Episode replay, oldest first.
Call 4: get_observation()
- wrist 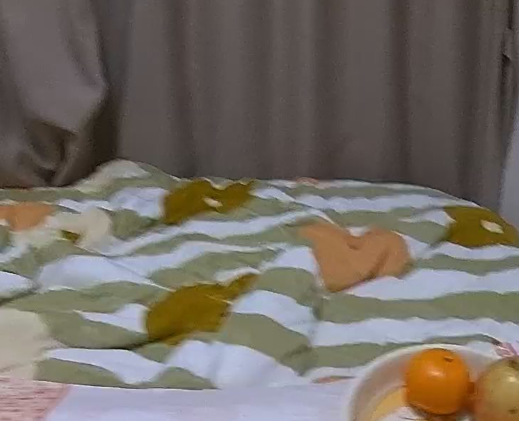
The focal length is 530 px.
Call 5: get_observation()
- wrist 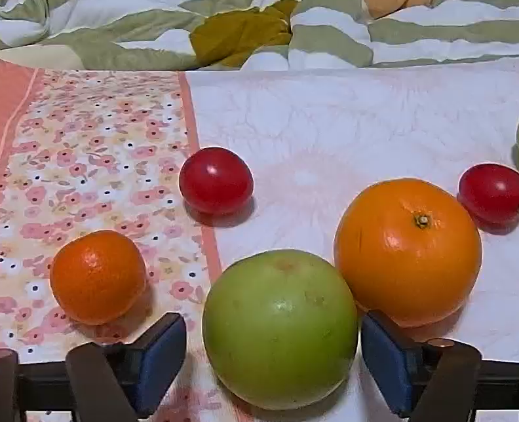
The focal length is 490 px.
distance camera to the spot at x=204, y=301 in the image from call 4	866 mm
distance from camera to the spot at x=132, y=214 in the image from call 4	1189 mm
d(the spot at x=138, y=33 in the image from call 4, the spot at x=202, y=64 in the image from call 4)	198 mm
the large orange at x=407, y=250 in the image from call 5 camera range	163 mm
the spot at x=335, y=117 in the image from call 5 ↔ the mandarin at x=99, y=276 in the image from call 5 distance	167 mm
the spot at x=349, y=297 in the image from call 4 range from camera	934 mm
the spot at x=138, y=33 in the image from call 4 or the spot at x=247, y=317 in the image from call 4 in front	The spot at x=247, y=317 in the image from call 4
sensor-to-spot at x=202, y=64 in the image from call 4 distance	1440 mm
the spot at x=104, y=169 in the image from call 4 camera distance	1421 mm
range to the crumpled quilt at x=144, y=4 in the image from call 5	735 mm
